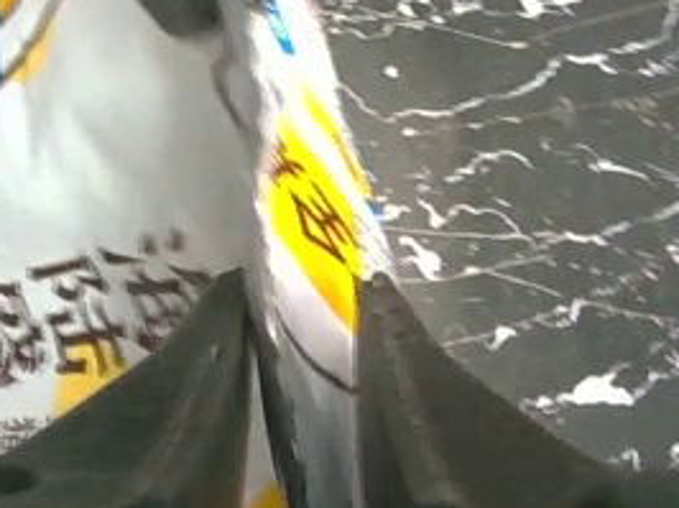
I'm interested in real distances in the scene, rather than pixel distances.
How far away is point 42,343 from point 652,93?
34.1 cm

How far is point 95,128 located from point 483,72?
0.936 feet

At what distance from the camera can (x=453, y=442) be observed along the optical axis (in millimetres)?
87

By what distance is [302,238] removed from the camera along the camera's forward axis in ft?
0.476

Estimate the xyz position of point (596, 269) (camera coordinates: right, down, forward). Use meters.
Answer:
(0.115, 0.006, 0.454)

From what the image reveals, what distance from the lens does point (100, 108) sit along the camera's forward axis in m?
0.179

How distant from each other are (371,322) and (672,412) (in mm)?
377

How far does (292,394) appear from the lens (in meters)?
0.137

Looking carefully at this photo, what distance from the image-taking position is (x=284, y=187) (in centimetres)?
14.4

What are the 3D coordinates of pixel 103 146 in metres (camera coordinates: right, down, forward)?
(-0.043, -0.020, 0.181)

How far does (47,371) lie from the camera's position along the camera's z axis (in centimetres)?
20.5

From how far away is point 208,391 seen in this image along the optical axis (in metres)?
0.098

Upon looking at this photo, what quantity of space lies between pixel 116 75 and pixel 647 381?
0.349 meters

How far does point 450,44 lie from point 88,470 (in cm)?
37.9

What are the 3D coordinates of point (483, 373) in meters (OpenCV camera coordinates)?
(0.062, 0.051, 0.440)

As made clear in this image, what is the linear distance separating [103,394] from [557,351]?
0.372 metres

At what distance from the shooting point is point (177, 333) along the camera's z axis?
0.383 ft

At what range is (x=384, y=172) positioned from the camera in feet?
1.400
